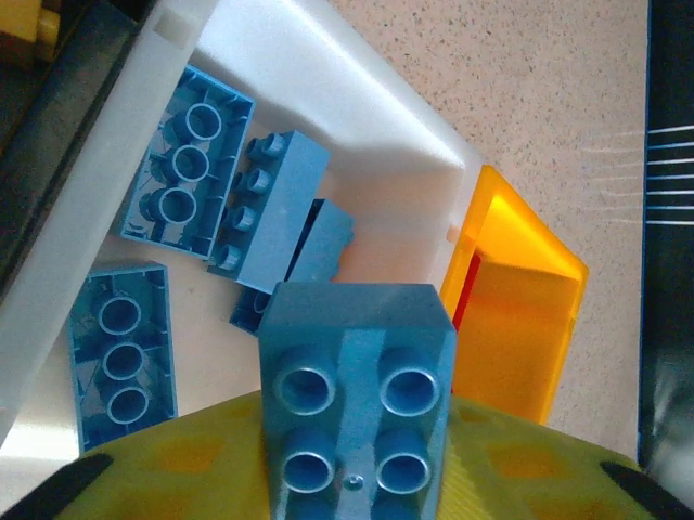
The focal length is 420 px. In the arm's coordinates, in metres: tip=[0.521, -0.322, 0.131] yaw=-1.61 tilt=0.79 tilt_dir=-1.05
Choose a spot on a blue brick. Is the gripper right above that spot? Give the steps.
Blue brick: pixel (357, 402)
Going straight down, the gripper lands at: (352, 414)
Error right in the image ≈ -0.012 m
Error up in the image ≈ 0.012 m
Image right, in the arm's axes = (cos(yaw), sin(yaw)) = (cos(-1.61), sin(-1.61)) = (-0.039, -0.999)
Image up, in the arm's axes = (-sin(yaw), cos(yaw)) = (0.999, -0.039)
Move = error right * image right + error up * image up = -0.012 * (-0.039, -0.999) + 0.012 * (0.999, -0.039) = (0.012, 0.012) m
New position = tip + move = (0.521, -0.322) + (0.012, 0.012) = (0.533, -0.310) m
Length of the move = sqrt(0.012^2 + 0.012^2) = 0.017 m
Lined up (within 0.02 m)? 0.017 < 0.02, so yes
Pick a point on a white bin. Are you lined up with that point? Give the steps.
White bin: pixel (358, 98)
Going straight down, the gripper lands at: (352, 414)
Error right in the image ≈ 0.037 m
Error up in the image ≈ 0.085 m
Image right, in the arm's axes = (cos(yaw), sin(yaw)) = (cos(-1.61), sin(-1.61)) = (-0.039, -0.999)
Image up, in the arm's axes = (-sin(yaw), cos(yaw)) = (0.999, -0.039)
Move = error right * image right + error up * image up = 0.037 * (-0.039, -0.999) + 0.085 * (0.999, -0.039) = (0.083, -0.040) m
New position = tip + move = (0.521, -0.322) + (0.083, -0.040) = (0.604, -0.362) m
Length of the move = sqrt(0.083^2 + (-0.040)^2) = 0.092 m
Lined up (within 0.02 m)? 0.092 >= 0.02, so no
